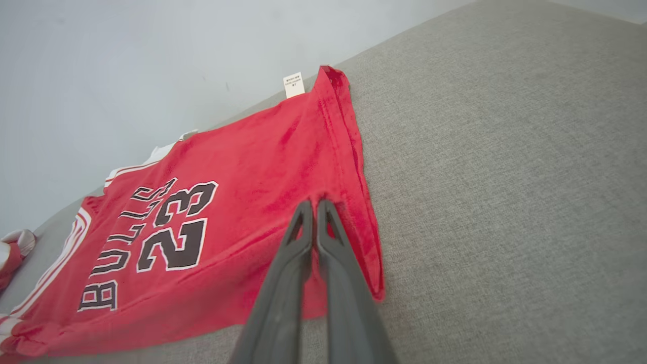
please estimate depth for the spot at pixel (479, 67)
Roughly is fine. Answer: 23 centimeters
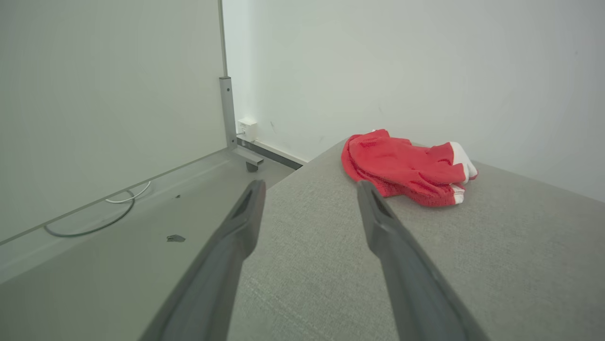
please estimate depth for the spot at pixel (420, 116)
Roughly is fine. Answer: 68 centimeters
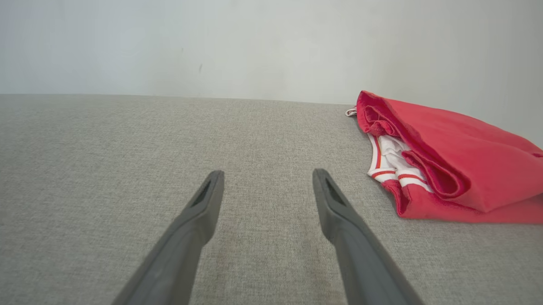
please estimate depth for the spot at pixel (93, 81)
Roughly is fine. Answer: 52 centimeters
